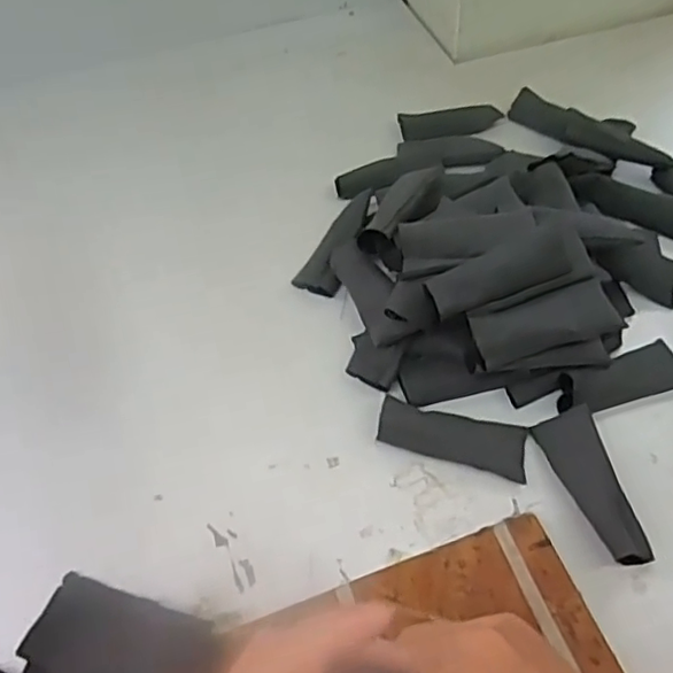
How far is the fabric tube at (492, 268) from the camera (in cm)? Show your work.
Endpoints: (433, 300), (566, 244)
Actual size ≈ 10.1 cm
Apparent size = sqrt((566 - 433)^2 + (300 - 244)^2) = 144 px
Focal length ≈ 670 px
Depth = focal length * actual size / apparent size = 670 * 10.1 / 144 = 47.0 cm
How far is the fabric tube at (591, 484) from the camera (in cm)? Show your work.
Endpoints: (557, 415), (627, 565)
Actual size ≈ 11.1 cm
Apparent size = sqrt((627 - 557)^2 + (565 - 415)^2) = 166 px
Depth = focal length * actual size / apparent size = 670 * 11.1 / 166 = 44.8 cm
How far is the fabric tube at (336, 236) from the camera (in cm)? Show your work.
Endpoints: (371, 190), (301, 289)
Actual size ≈ 10.4 cm
Apparent size = sqrt((371 - 301)^2 + (289 - 190)^2) = 121 px
Depth = focal length * actual size / apparent size = 670 * 10.4 / 121 = 57.6 cm
